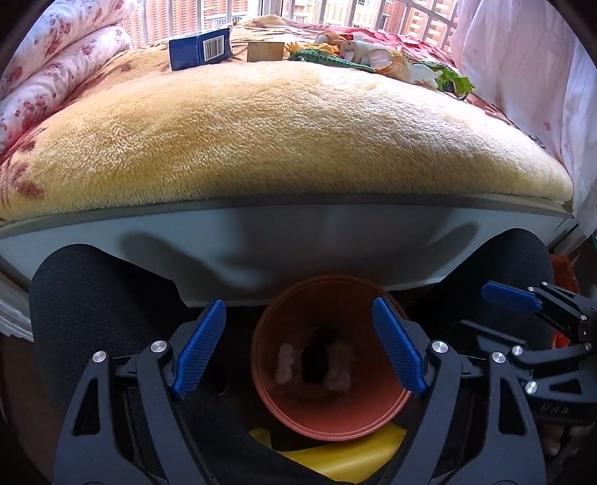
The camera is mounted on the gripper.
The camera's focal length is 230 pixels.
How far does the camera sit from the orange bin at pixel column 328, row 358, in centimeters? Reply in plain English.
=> 40.6 cm.
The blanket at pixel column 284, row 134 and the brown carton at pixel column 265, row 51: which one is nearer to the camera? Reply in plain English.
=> Going with the blanket.
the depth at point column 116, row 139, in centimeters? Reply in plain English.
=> I'd estimate 10.2 cm.
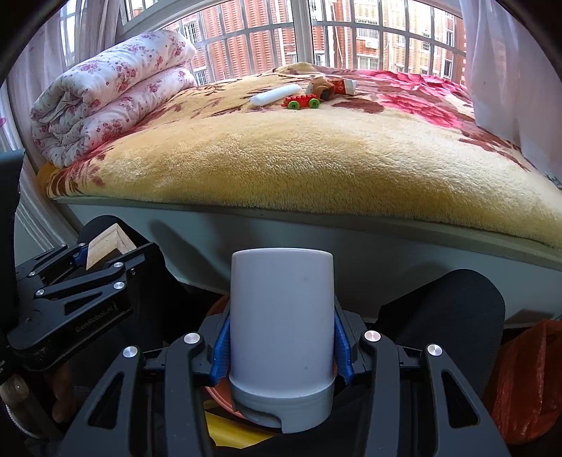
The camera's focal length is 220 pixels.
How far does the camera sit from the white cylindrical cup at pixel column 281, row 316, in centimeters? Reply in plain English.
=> 7.8 cm.
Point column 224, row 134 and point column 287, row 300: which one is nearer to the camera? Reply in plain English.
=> Going with point column 287, row 300.
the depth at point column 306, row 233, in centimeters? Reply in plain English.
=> I'd estimate 26.8 cm.
